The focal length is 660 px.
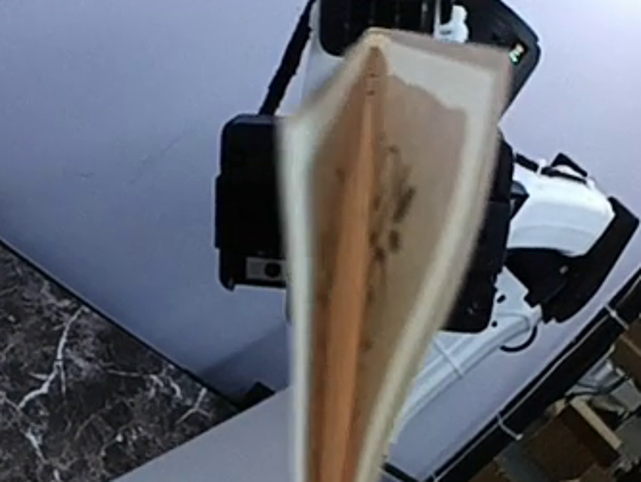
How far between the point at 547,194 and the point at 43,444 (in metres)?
0.444

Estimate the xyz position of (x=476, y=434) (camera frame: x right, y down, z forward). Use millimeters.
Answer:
(211, 258, 840)

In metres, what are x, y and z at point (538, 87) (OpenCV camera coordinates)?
(0.239, -0.171, 0.689)

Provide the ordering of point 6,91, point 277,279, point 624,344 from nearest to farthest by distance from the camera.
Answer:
1. point 277,279
2. point 6,91
3. point 624,344

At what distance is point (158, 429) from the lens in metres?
0.627

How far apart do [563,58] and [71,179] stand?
57.6 centimetres

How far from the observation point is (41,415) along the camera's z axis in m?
0.533

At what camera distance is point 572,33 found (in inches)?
26.19

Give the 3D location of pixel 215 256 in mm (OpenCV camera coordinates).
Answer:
(-122, 18, 765)

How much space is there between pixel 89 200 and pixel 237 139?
585mm

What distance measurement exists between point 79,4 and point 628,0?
0.608m

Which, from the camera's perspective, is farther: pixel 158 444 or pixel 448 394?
pixel 448 394

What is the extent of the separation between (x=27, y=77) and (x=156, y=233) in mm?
241

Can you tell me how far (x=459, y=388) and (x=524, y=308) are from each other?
0.305m

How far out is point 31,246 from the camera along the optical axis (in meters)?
0.767

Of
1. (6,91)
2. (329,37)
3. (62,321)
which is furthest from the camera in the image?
(6,91)

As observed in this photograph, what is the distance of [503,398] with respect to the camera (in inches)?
32.51

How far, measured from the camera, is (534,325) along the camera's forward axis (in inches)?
22.40

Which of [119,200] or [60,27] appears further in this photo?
[119,200]

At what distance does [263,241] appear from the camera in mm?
243

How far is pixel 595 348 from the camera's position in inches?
30.32

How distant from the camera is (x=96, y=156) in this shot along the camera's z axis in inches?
28.70

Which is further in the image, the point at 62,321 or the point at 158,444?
the point at 62,321
